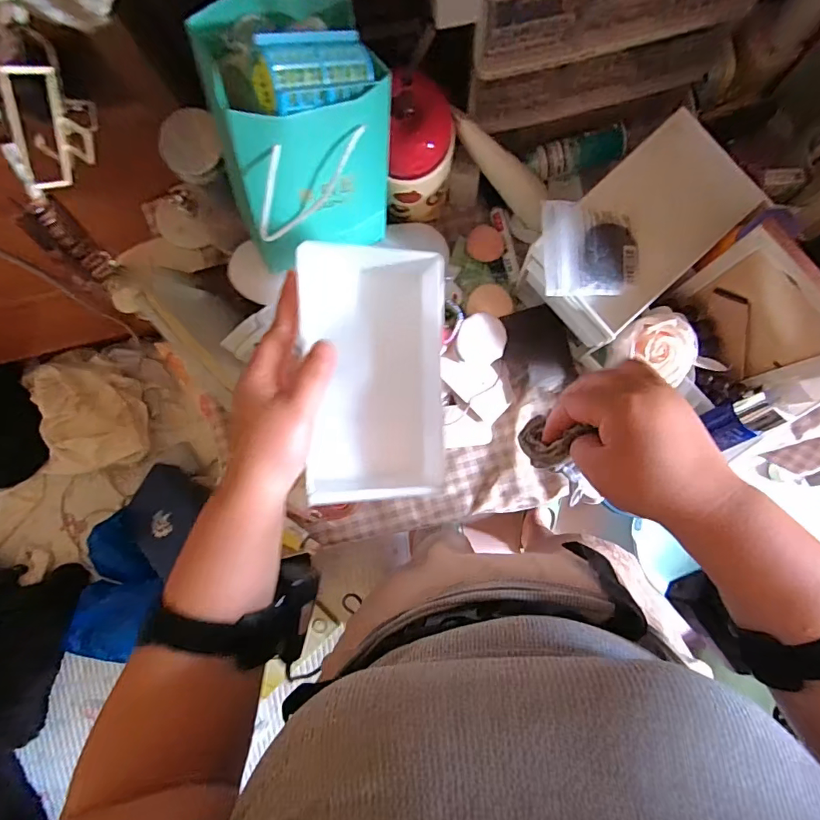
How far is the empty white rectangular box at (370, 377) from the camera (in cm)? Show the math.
Opposite edges: (370, 246), (368, 502)
Actual span ≈ 19.8 cm
Span in the image = √((370 − 368)² + (502 − 246)²) = 256 px
Focal length ≈ 470 px
Depth = focal length × actual span ÷ span in the image = 470 × 19.8 ÷ 256 = 36.4 cm
